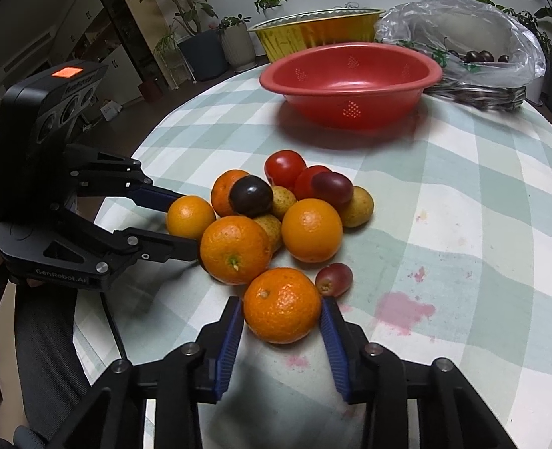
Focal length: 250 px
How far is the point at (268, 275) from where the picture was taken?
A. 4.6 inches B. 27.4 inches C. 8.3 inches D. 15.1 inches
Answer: A. 4.6 inches
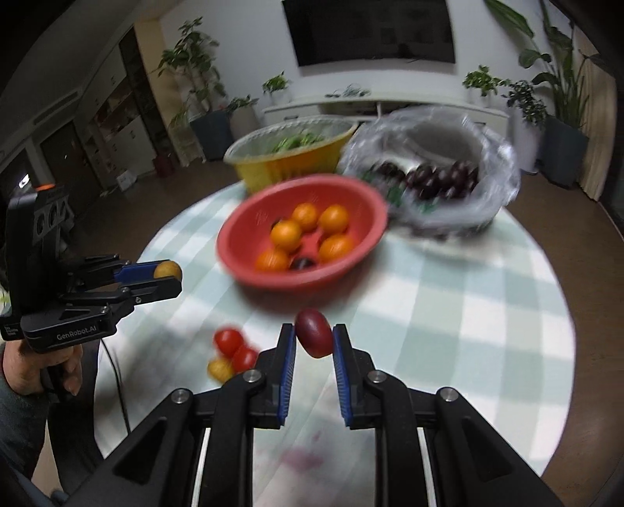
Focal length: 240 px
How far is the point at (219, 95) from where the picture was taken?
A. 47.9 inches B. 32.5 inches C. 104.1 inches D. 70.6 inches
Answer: D. 70.6 inches
